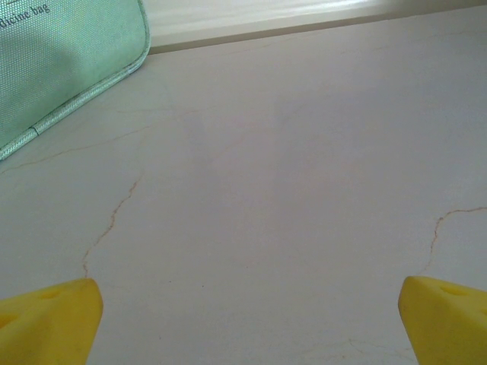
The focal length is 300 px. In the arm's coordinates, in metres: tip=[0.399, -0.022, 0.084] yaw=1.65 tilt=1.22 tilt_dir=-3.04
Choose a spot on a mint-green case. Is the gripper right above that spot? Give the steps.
Mint-green case: at (62, 68)
Going straight down, the gripper lands at: (259, 353)
Offset right in the picture ≈ -0.171 m
Offset up in the picture ≈ 0.225 m
Picture right, in the arm's axes = (cos(yaw), sin(yaw)) = (cos(1.65), sin(1.65)) = (-0.079, 0.997)
Picture up, in the arm's axes = (-sin(yaw), cos(yaw)) = (-0.997, -0.079)
Move = offset right · picture right + offset up · picture up = -0.171 · (-0.079, 0.997) + 0.225 · (-0.997, -0.079) = (-0.211, -0.188) m
Target = tip + move = (0.399, -0.022) + (-0.211, -0.188) = (0.188, -0.210) m
Length of the move = √((-0.211)² + (-0.188)²) = 0.283 m
Lined up (within 0.02 m)? 0.283 ≥ 0.02, so no
